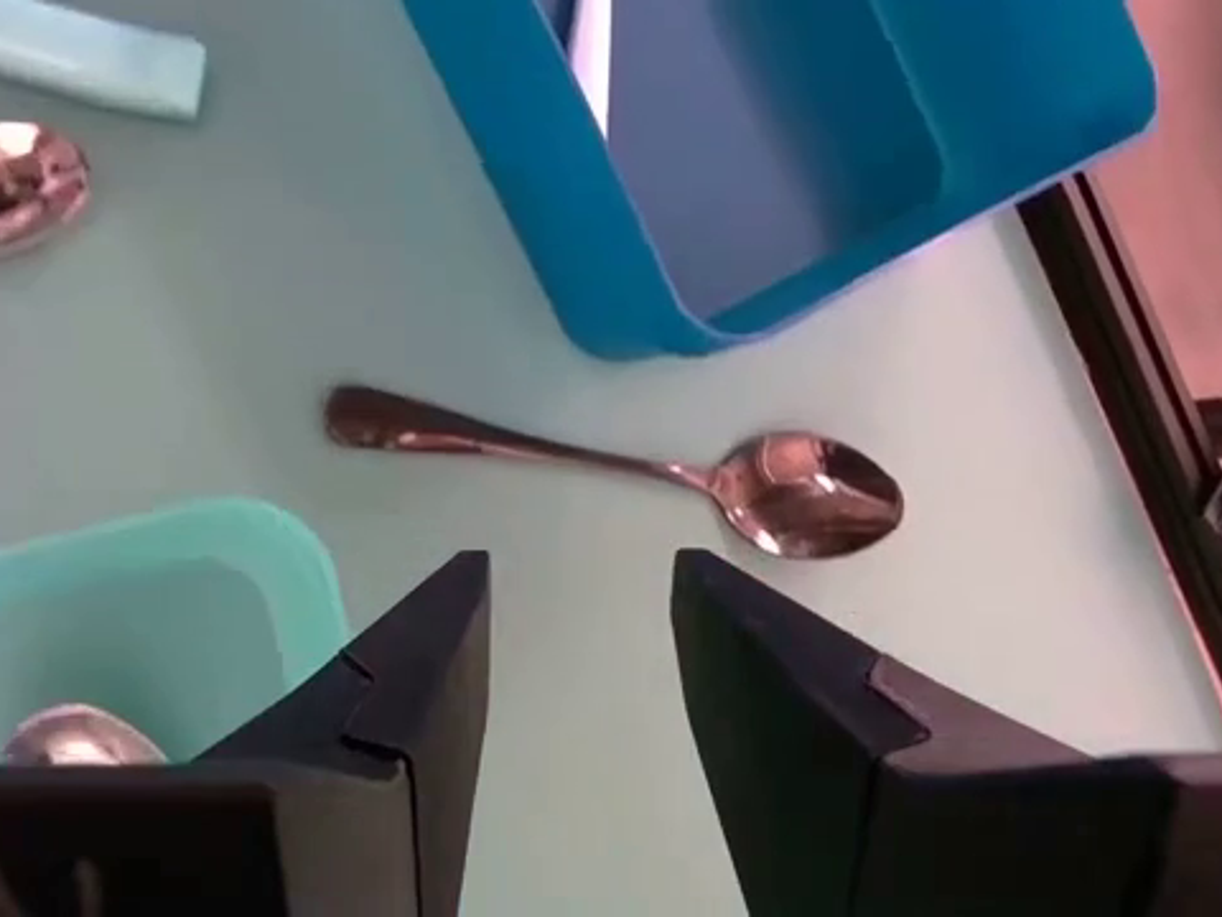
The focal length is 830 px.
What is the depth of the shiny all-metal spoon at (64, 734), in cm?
18.0
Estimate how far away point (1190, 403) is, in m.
0.307
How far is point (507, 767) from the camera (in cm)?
22.0
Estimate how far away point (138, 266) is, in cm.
20.4
